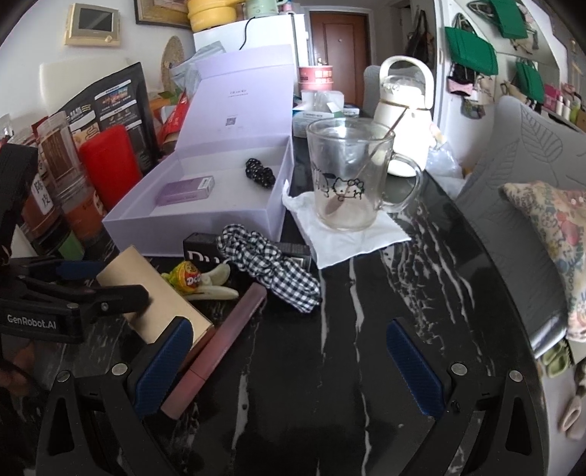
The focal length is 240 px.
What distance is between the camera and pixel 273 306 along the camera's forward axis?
192 millimetres

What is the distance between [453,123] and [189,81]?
1970mm

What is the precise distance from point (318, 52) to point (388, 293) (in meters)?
3.97

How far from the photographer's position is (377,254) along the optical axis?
22.6 cm

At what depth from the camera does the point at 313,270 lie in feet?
0.71

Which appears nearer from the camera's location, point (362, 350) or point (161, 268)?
point (362, 350)

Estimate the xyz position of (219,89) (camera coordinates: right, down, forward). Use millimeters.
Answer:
(-153, -319, 413)

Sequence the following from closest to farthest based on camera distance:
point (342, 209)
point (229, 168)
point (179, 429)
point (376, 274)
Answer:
1. point (179, 429)
2. point (376, 274)
3. point (342, 209)
4. point (229, 168)

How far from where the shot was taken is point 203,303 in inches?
7.73

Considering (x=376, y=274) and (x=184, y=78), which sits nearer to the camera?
(x=376, y=274)

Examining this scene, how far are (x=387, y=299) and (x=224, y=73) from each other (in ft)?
1.81

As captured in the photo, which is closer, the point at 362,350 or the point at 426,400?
the point at 426,400

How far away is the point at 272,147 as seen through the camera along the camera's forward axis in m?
0.37

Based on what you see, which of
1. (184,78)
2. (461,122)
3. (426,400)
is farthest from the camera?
(461,122)

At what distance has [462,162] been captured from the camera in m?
1.65

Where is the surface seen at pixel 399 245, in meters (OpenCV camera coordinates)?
(0.114, 0.007, 0.233)

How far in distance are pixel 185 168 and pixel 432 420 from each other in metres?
0.50

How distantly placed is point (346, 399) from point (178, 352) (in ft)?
0.37

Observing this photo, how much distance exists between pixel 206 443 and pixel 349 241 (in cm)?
22.5

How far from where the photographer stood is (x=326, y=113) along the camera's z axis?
43.9cm

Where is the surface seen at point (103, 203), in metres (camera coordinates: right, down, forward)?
(-0.339, -0.067, 0.318)

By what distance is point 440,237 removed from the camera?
23.8 centimetres

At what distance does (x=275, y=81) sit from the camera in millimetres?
400
